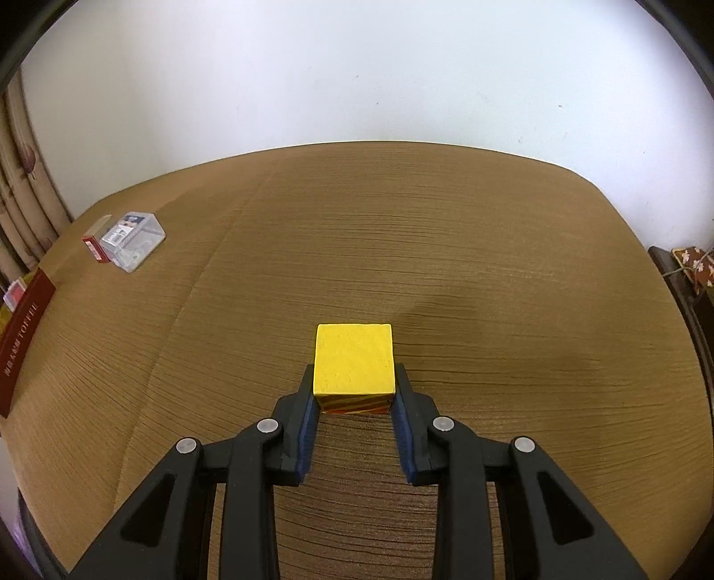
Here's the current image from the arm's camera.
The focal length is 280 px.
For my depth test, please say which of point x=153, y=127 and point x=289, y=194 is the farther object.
point x=153, y=127
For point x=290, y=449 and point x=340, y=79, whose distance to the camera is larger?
point x=340, y=79
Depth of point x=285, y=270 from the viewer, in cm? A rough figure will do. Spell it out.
eighteen centimetres
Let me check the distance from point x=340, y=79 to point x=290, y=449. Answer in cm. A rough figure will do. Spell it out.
forty-two centimetres
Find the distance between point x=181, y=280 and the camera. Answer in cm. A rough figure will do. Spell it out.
nineteen centimetres
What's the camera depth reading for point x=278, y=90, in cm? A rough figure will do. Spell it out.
thirty-one centimetres
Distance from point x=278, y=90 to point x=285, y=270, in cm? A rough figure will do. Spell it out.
thirty-three centimetres
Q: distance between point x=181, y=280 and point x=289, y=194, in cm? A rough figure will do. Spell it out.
thirteen centimetres
